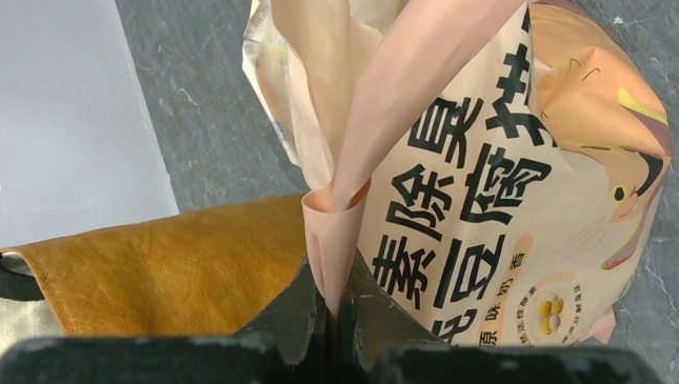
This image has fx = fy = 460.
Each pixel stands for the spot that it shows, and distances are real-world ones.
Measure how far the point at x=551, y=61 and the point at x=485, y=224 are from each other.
Roughly 0.082 m.
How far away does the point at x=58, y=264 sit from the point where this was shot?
Roughly 0.173 m.
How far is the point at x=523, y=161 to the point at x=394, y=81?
Roughly 0.082 m.
